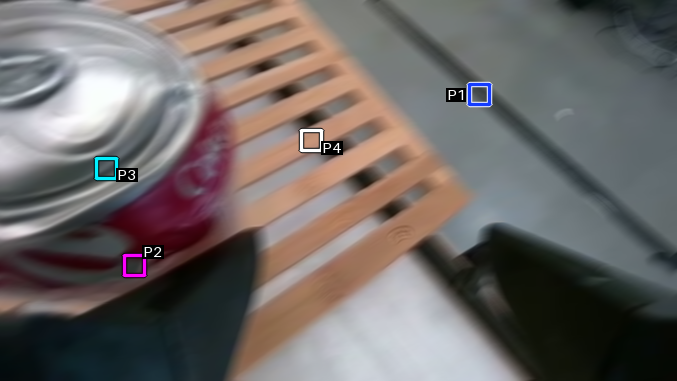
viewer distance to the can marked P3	0.07 metres
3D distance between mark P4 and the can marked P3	0.16 metres
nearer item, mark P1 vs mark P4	mark P4
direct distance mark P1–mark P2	1.83 metres
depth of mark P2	0.08 metres
